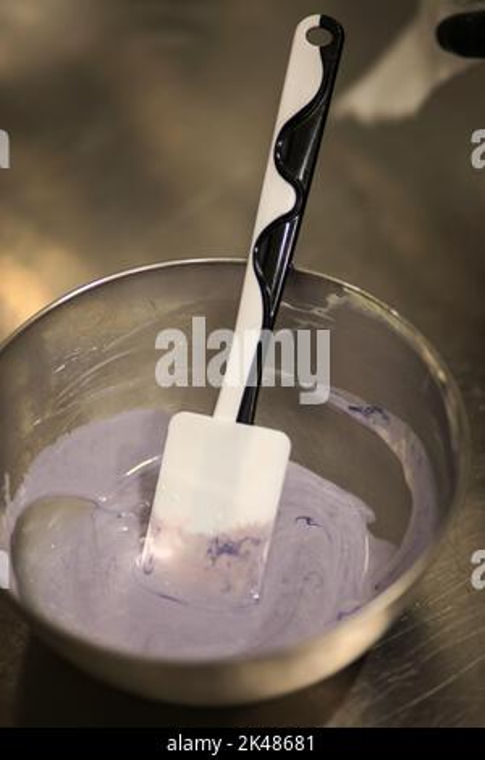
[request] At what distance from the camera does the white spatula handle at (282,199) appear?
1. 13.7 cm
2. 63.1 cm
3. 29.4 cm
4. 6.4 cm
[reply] 2.
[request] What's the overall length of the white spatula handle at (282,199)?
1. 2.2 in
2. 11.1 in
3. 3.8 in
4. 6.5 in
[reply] 4.
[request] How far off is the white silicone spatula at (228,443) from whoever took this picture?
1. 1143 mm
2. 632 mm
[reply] 2.
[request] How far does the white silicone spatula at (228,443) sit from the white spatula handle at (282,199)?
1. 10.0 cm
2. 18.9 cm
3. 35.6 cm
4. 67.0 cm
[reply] 1.
